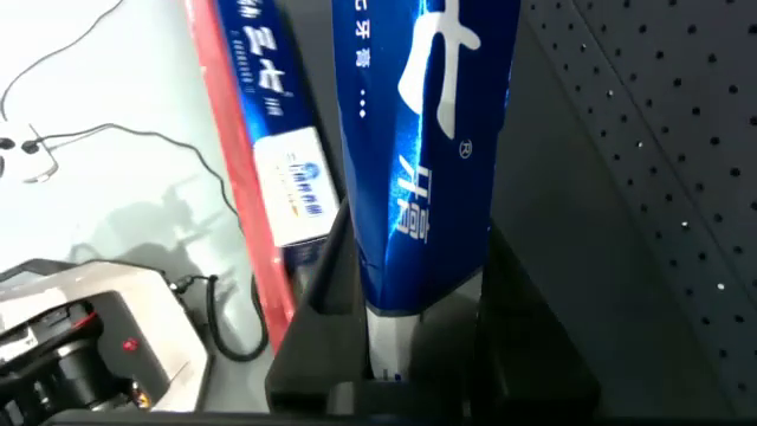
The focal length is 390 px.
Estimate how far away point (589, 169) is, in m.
0.35
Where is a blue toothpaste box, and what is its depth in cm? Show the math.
Pixel: (301, 201)
Endpoints: (249, 136), (312, 120)
Size in the image = √((312 - 249)² + (136 - 120)²) = 65 px
Real size ≈ 3.9 cm
Distance from the camera = focal length · real size / size in the image = 390 · 3.9 / 65 = 23.4 cm
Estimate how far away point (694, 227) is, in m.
0.30
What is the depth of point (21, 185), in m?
1.16
